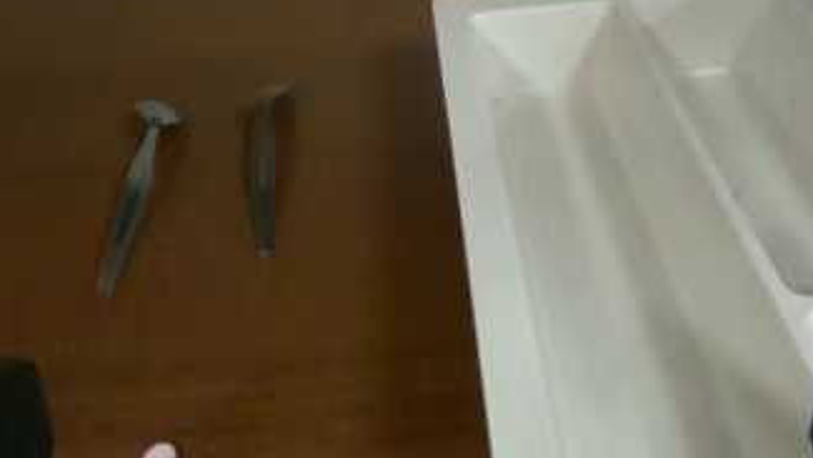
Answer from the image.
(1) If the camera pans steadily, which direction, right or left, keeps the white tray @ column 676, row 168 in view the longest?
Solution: right
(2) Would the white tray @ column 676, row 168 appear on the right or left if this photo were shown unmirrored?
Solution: right
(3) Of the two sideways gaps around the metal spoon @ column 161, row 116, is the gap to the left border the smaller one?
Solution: yes
